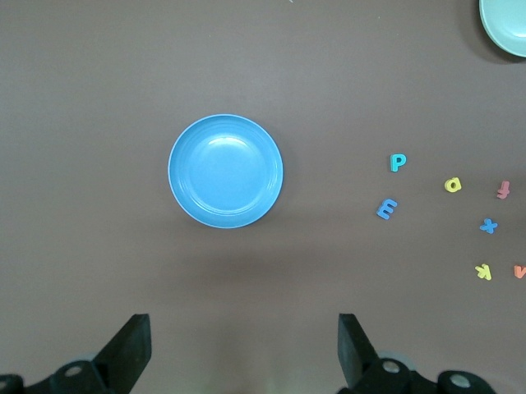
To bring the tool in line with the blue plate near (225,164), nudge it left.
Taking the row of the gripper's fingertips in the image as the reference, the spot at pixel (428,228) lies above it.
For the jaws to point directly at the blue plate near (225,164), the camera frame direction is up.
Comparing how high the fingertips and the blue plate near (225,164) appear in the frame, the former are lower.
